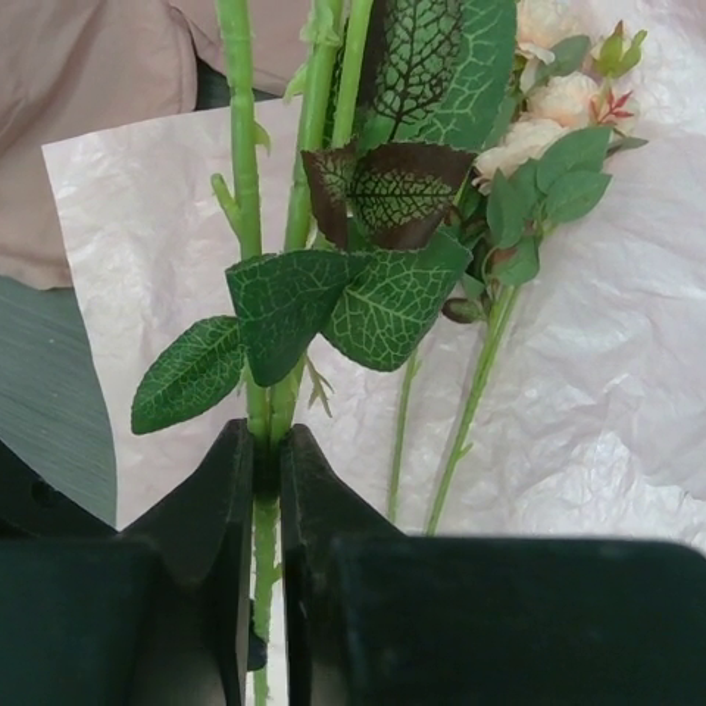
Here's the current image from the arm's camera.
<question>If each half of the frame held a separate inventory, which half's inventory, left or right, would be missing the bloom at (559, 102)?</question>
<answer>Left.</answer>
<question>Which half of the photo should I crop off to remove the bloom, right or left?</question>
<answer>Right.</answer>
